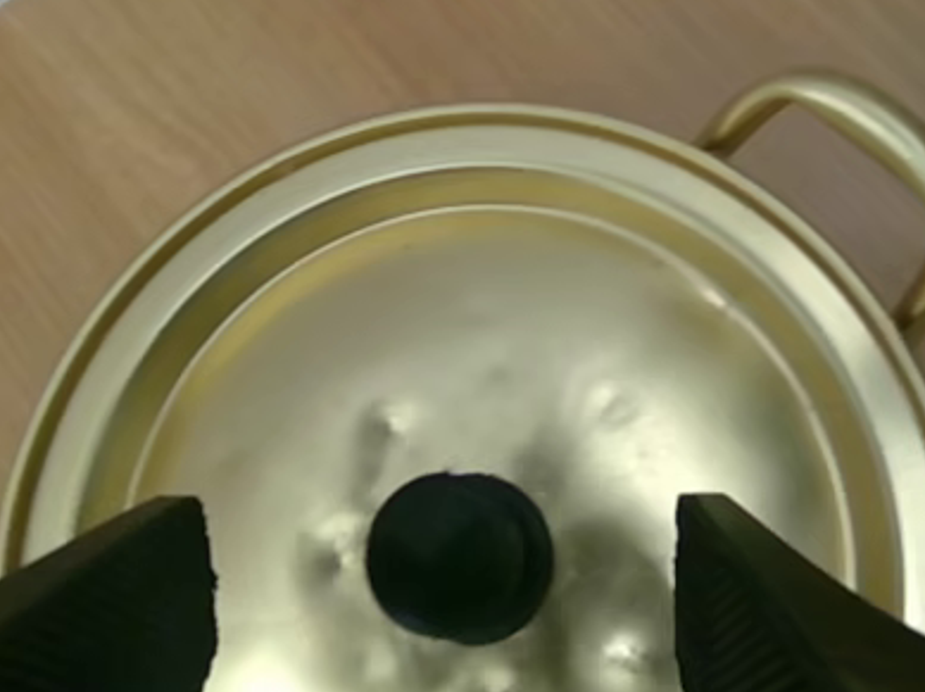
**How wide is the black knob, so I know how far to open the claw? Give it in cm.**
3

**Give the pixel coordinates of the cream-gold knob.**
No cream-gold knob visible

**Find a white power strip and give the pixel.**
Not found

